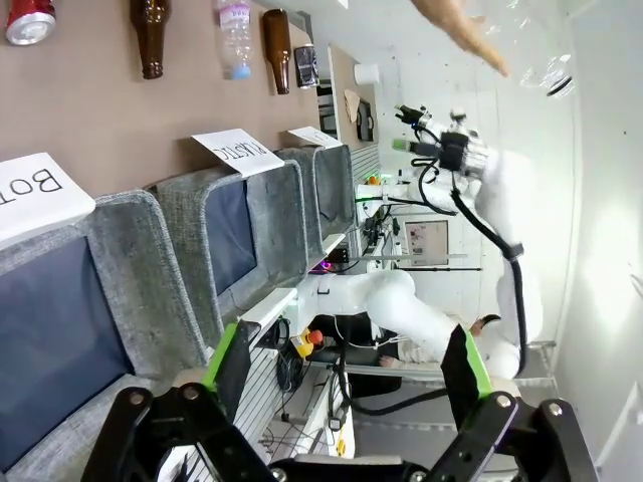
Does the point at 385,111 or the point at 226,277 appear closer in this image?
the point at 226,277

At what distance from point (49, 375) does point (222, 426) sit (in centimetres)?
31.1

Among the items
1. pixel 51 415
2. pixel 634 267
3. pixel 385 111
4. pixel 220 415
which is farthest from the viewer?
pixel 385 111

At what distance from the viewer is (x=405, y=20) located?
2.123 metres

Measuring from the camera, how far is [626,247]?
1760mm

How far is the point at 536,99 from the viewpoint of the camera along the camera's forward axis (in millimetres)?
2145

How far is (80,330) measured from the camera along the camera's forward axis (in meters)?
0.310

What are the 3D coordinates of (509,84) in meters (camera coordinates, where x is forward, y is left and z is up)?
(2.150, -1.286, 1.241)

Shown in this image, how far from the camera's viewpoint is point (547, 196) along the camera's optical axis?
240.6 cm

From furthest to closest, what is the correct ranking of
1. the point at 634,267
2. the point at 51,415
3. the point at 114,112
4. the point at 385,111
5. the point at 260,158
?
the point at 385,111, the point at 634,267, the point at 260,158, the point at 114,112, the point at 51,415

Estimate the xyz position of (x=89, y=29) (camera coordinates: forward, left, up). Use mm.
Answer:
(302, 287, 276)

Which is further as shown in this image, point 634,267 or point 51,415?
point 634,267

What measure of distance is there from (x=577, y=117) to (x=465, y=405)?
2.906 meters

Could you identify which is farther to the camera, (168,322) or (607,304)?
(607,304)

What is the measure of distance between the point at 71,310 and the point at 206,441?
1.052 feet

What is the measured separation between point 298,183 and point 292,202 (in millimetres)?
38

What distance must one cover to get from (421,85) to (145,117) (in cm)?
232.9

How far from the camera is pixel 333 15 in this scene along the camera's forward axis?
2218 millimetres

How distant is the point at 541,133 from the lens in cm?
223.4

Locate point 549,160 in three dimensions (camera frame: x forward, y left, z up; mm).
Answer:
(2298, -1645, 741)

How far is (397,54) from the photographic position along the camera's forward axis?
88.32 inches

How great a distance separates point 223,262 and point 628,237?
2.371m

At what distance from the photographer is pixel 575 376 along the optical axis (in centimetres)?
248.2
